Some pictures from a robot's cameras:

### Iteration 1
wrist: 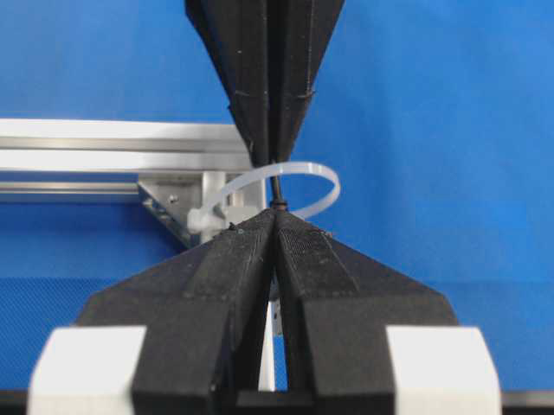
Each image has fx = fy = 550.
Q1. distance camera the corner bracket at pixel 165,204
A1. around 0.256 metres

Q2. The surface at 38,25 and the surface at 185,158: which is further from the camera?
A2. the surface at 38,25

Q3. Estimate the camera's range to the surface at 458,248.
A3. around 0.288 metres


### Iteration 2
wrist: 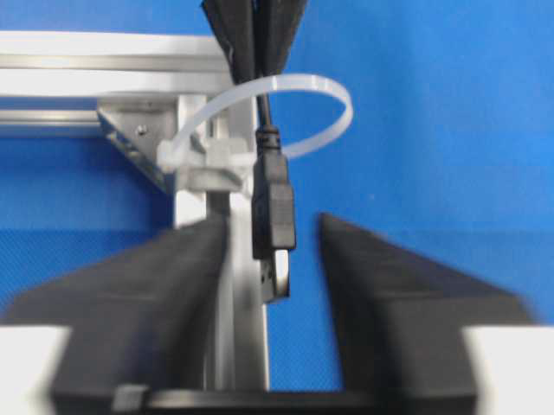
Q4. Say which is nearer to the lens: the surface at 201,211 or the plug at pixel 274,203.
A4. the plug at pixel 274,203

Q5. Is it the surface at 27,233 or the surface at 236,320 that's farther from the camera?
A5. the surface at 27,233

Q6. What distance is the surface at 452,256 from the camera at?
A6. around 0.223 metres

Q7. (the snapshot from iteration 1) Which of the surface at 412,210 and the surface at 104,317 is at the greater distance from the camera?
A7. the surface at 412,210

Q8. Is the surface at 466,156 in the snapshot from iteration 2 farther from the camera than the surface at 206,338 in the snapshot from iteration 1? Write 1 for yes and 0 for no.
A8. 1

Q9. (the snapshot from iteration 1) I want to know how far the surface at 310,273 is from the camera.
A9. around 0.090 metres

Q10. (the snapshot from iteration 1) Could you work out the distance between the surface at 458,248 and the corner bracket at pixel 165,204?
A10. around 0.153 metres

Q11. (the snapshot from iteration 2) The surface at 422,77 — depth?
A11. around 0.264 metres

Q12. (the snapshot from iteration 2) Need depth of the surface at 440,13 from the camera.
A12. around 0.285 metres

